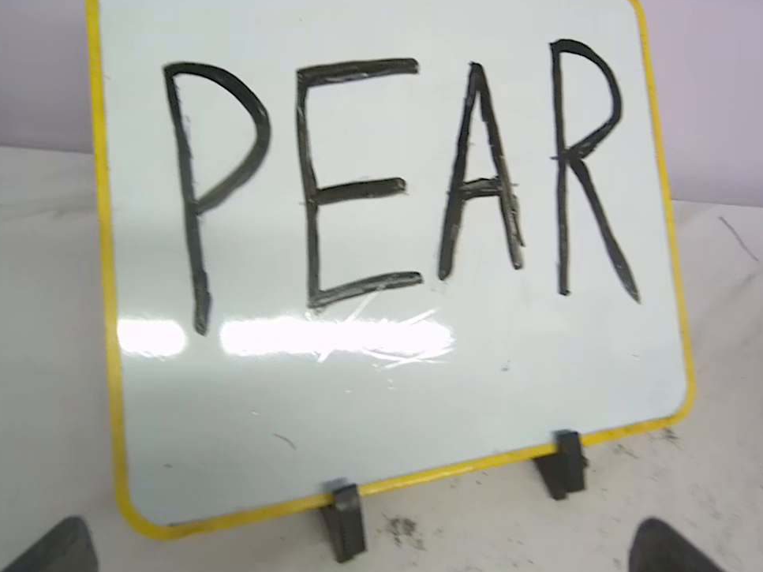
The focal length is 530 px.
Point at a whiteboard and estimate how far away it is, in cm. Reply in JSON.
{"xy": [326, 348], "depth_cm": 28.3}
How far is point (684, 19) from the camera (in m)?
0.496
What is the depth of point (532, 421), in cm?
31.4
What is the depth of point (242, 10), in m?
0.288
